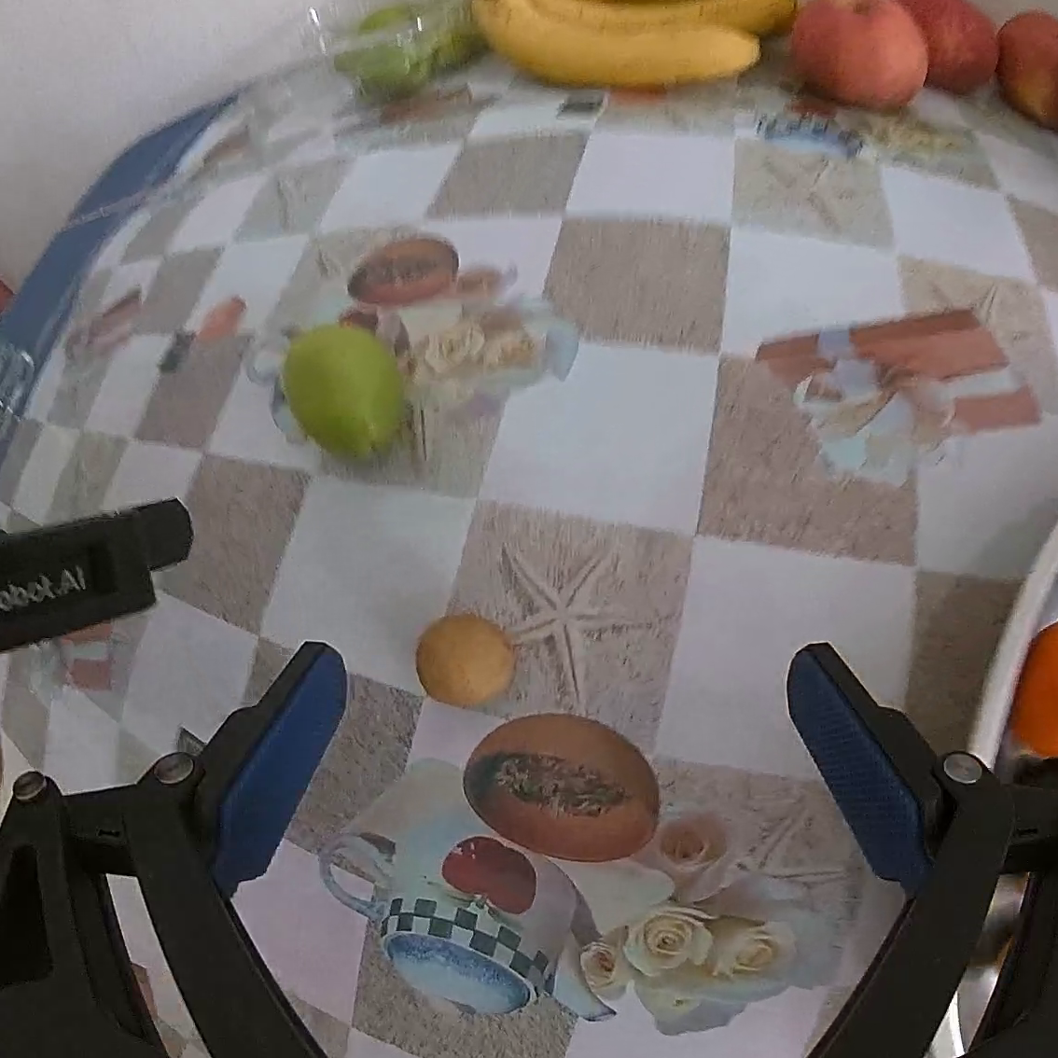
Operator: What's the minimum gripper opening that fits around the small round tan fruit?
Robot: 0.026m.
